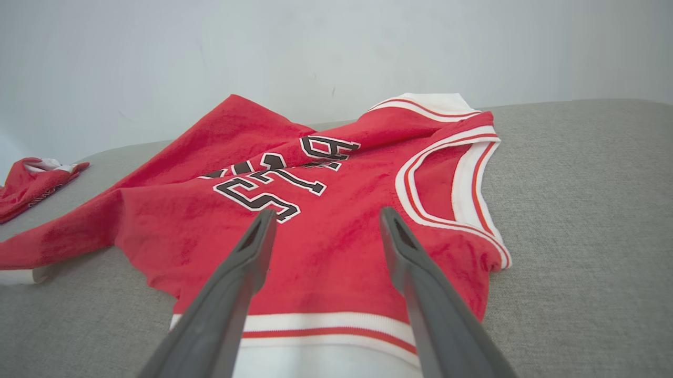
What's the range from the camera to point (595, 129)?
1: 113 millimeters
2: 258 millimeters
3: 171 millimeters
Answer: 2
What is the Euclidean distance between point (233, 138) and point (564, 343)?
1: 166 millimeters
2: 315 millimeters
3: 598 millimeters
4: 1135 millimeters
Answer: 2
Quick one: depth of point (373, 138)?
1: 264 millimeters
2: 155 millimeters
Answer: 1
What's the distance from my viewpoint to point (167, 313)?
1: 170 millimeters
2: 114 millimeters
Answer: 1
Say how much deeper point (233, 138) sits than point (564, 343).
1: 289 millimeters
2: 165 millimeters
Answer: 2
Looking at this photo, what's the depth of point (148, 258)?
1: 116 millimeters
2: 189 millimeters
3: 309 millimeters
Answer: 2
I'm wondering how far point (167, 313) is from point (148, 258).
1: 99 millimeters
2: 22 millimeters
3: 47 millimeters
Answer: 3
